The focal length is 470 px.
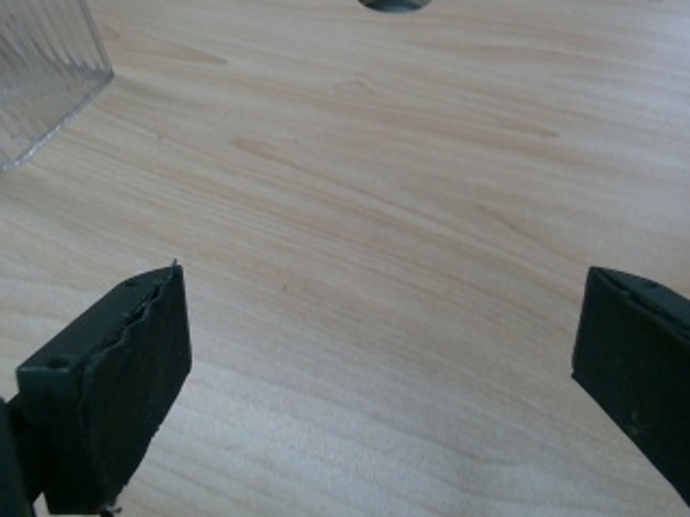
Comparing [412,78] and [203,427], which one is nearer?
[203,427]

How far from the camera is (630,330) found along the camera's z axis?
0.077m

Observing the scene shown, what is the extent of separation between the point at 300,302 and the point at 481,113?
13.6cm

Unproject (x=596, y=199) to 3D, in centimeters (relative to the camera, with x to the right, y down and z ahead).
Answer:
(10.9, -2.6, 20.4)

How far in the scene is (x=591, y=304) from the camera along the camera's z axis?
0.086 m

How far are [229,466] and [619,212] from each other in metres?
0.183

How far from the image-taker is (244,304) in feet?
0.574

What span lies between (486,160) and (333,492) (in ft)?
0.506

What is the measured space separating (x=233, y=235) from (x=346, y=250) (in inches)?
1.84

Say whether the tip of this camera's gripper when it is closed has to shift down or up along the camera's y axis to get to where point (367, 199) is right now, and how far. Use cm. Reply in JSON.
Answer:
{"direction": "up", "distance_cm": 3.2}

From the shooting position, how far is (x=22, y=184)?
0.685 ft

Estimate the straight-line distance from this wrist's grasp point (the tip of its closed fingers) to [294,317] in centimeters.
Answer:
6.7

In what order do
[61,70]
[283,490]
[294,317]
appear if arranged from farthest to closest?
[61,70] → [294,317] → [283,490]

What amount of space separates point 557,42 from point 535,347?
19.4 centimetres

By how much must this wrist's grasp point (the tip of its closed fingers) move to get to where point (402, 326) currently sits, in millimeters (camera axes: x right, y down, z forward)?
(13, 18, 58)

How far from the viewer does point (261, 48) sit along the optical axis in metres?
0.266

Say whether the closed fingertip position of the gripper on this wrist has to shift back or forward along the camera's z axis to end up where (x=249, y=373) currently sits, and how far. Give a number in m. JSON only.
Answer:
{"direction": "forward", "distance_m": 0.048}

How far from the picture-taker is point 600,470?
144 mm

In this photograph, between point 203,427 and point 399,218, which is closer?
point 203,427

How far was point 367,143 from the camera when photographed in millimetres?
222

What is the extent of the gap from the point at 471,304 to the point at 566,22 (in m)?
0.207

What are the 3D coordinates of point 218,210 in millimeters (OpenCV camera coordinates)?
(-54, -21, 200)

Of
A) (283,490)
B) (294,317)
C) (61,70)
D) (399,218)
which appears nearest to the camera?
(283,490)

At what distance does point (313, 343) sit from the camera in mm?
167

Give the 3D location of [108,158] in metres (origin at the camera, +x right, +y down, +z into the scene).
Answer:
(-0.111, -0.047, 0.218)

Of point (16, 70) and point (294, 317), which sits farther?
point (16, 70)

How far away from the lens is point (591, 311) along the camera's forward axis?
0.284 feet
